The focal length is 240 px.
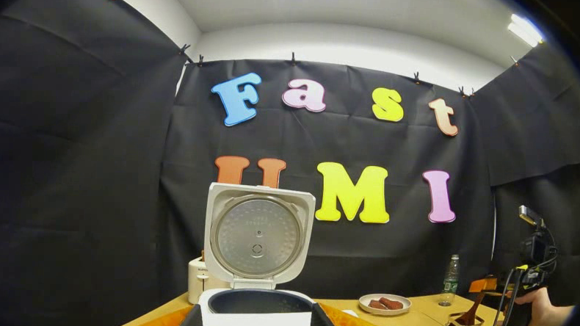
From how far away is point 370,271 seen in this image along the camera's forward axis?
2.741 feet

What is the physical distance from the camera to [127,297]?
0.581 meters

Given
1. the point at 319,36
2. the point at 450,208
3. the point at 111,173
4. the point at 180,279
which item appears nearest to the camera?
the point at 111,173

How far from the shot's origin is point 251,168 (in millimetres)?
996

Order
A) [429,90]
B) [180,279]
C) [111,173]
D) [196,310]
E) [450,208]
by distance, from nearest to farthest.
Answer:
[196,310] → [111,173] → [180,279] → [450,208] → [429,90]

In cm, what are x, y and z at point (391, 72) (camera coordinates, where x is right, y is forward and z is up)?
(61.9, 123.8, 65.3)

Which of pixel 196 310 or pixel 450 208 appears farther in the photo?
pixel 450 208

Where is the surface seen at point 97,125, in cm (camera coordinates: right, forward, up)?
(-66.0, 61.3, 19.4)

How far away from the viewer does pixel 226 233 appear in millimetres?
424

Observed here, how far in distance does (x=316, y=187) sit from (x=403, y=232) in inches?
17.56

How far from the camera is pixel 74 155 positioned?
52.0 centimetres

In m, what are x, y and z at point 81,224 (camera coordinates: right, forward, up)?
(-0.668, 0.507, -0.183)

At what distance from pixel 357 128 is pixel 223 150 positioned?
2.030ft

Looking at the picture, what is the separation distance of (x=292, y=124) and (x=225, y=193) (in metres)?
0.707

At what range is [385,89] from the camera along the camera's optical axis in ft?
3.724

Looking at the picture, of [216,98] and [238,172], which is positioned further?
[216,98]

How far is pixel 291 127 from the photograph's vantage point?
1.059 meters

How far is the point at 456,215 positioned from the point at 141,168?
4.599 ft

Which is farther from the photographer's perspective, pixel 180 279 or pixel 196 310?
pixel 180 279

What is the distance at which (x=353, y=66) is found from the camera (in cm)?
119.9

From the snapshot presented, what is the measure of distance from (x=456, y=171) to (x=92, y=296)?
5.287 feet

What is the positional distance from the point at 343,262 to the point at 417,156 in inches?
25.38

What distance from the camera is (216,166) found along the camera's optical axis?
0.996 m
